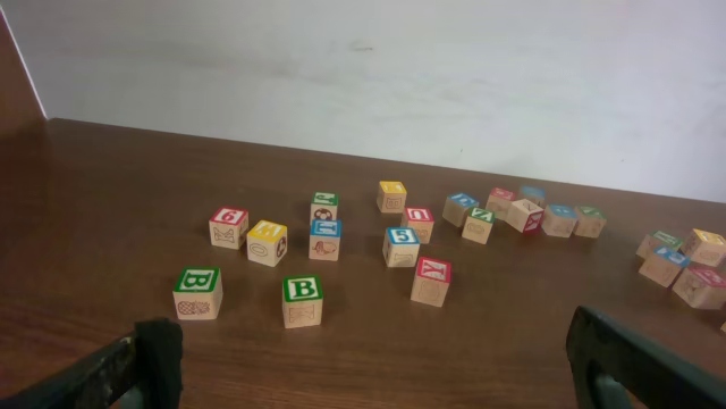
Of the block at (197,290) and the blue-lettered cube at (323,228), which lies nearer to the camera? Reply in plain English.
The block is nearer the lens.
Measure the straight-line distance from the block at (197,290) to the blue-lettered cube at (323,228). Reply in plain English.
I'd say 132 millimetres.
Width across the blue-lettered cube at (323,228), please. Reply in plain English.
My estimate is 29 millimetres.
